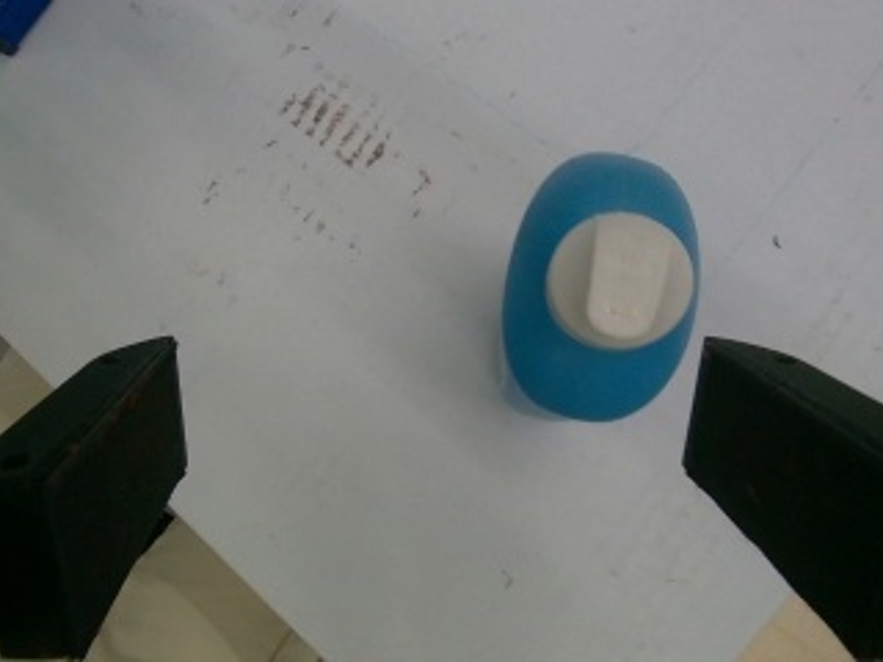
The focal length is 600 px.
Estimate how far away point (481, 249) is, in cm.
33.7
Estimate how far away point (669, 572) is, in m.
0.300
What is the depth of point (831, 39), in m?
0.317
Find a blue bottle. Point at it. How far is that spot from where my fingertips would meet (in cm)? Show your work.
Where the fingertips would meet: at (424, 365), depth: about 11.2 cm
Blue bottle: at (602, 268), depth: about 13.4 cm
Forward = object depth - fingertip depth = 13.4 - 11.2 = 2.2 cm
Right of the fingertips: about 4.2 cm
Down from the fingertips: about -2.0 cm
Total distance = sqrt(forward^2 + right^2 + down^2) = sqrt(2.2^2 + 4.2^2 + (-2.0)^2) = 5.1 cm
